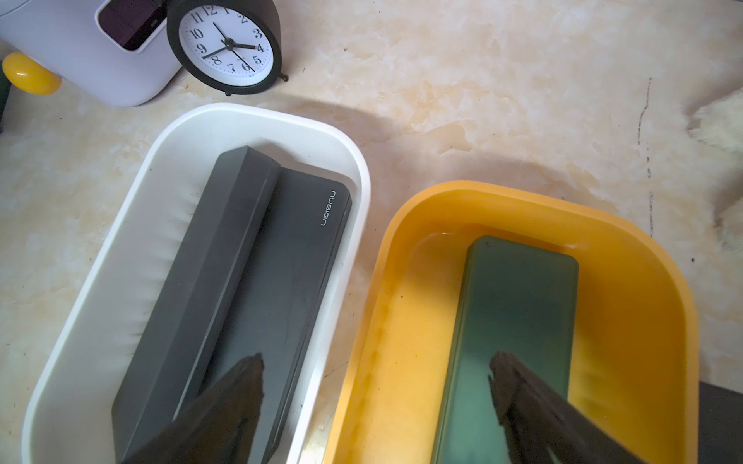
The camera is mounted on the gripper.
Considering only the image's vertical axis, the way the white bin at <68, 432> lies from the clock is down.
If the clock were picked up and set down at the white bin at <68, 432>, it would have traveled across the image to the left.
